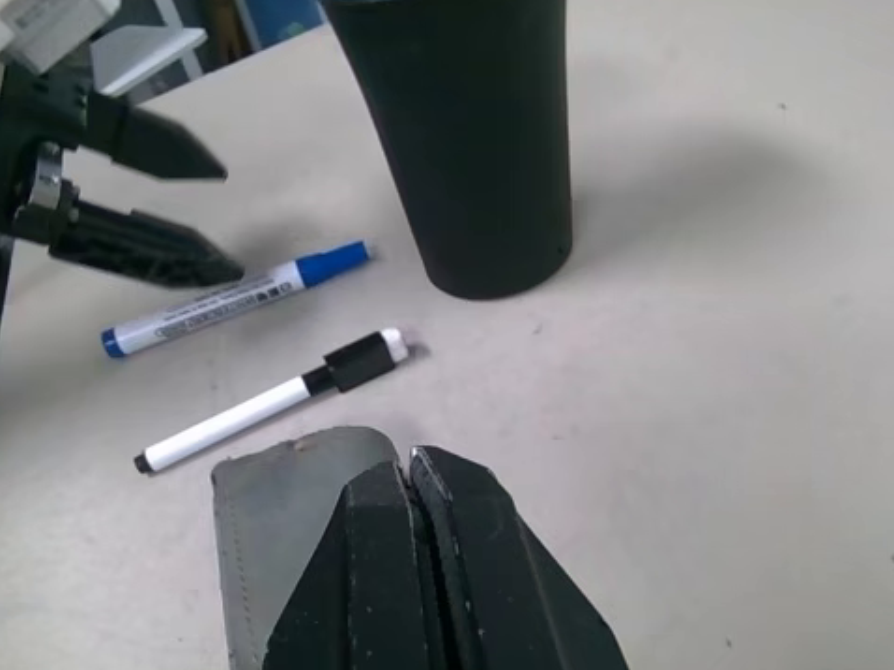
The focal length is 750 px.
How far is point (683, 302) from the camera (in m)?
0.257
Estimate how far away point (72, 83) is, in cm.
28.3
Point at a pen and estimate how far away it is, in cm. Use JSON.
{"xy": [374, 354], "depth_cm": 27.5}
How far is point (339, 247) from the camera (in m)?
0.334
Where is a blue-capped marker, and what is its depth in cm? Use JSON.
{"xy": [303, 272], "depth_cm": 33.2}
